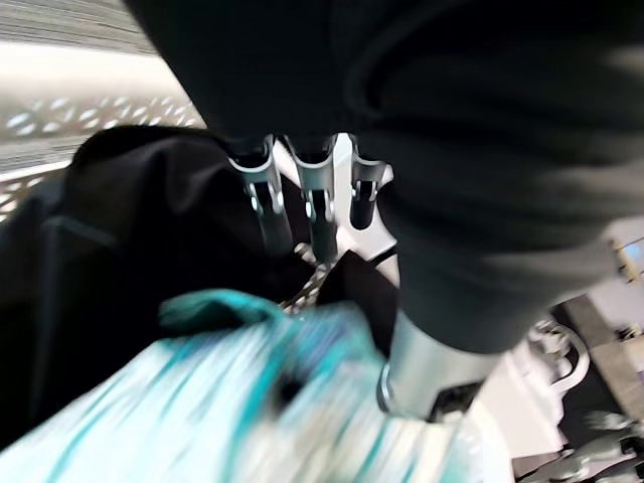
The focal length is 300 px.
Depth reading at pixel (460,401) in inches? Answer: Around 4.9 in.
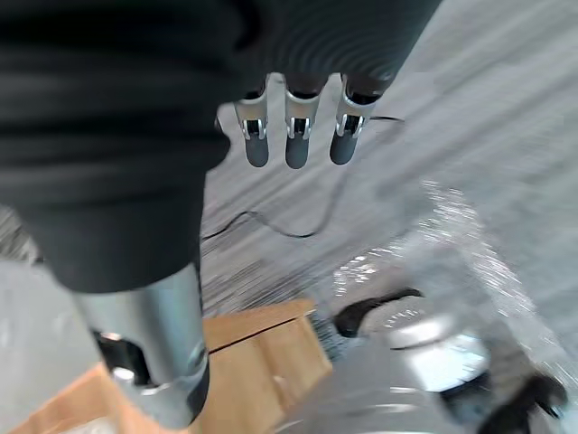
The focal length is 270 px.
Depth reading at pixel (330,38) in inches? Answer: Around 2.4 in.
